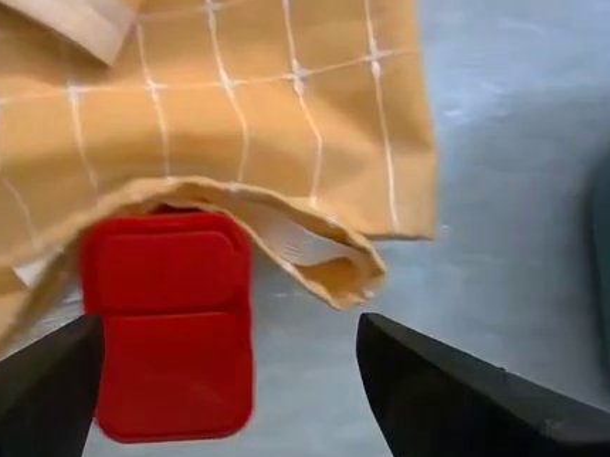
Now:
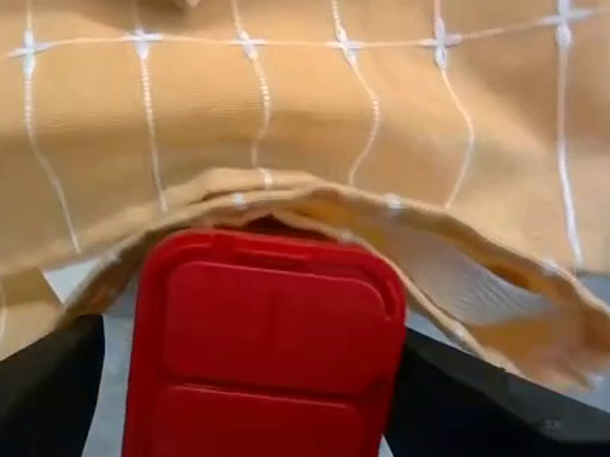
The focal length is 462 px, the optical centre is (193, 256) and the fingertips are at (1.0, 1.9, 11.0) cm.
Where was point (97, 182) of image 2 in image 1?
[51, 196]
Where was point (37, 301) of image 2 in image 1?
[11, 290]
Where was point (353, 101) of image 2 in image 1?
[229, 124]
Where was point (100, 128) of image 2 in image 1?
[47, 160]
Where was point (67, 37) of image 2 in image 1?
[19, 93]
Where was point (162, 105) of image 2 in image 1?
[91, 141]
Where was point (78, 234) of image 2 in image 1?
[38, 238]
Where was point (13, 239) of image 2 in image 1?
out of view
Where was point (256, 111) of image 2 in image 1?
[155, 137]
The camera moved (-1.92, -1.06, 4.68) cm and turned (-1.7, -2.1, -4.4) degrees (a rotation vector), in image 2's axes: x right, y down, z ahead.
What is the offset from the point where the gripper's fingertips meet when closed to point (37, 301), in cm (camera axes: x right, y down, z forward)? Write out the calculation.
Same point in image 1: (11, 290)
Lens distortion: small
With the camera's turn undone = (11, 290) rotated by (1.7, 2.1, 4.4) degrees = (29, 263)
Shift in y = 263 - 301 = -38 px
Pixels from centre = 263 - 256 = 7 px
Depth = (focal length * move down - pixels from centre * move ahead) / shift = (462 * (-1.06) - 7 * 4.68) / (-38) = (-489.72 - 32.76) / (-38) = -522.48 / (-38) = 13.7 cm
Right of the camera = (x - centre x) * depth / focal length = (37 - 193) * 13.7 / 462 = -4.6 cm
Down from the camera = (y - centre y) * depth / focal length = (301 - 256) * 13.7 / 462 = 1.3 cm
From the fingertips = (right, down, depth) - fingertips = (-4.6, 1.3, 13.7) - (1.0, 1.9, 11.0) = (-5.6, -0.6, 2.7) cm
Between the fingers? no
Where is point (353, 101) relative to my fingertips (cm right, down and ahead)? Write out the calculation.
Same point in image 1: (229, 124)
Lens distortion: small
With the camera's turn undone = (229, 124) rotated by (1.7, 2.1, 4.4) degrees = (257, 112)
Shift in x = 257 - 353 = -96 px
Pixels from centre = 257 - 193 = 64 px
Depth = (focal length * move right - pixels from centre * move ahead) / shift = (462 * (-1.92) - 64 * 4.68) / (-96) = (-887.04 - 299.52) / (-96) = -1186.56 / (-96) = 12.4 cm
Right of the camera = (x - centre x) * depth / focal length = (353 - 193) * 12.4 / 462 = 4.3 cm
Down from the camera = (y - centre y) * depth / focal length = (101 - 256) * 12.4 / 462 = -4.2 cm
From the fingertips = (right, down, depth) - fingertips = (4.3, -4.2, 12.4) - (1.0, 1.9, 11.0) = (3.3, -6.1, 1.4) cm
Between the fingers? no
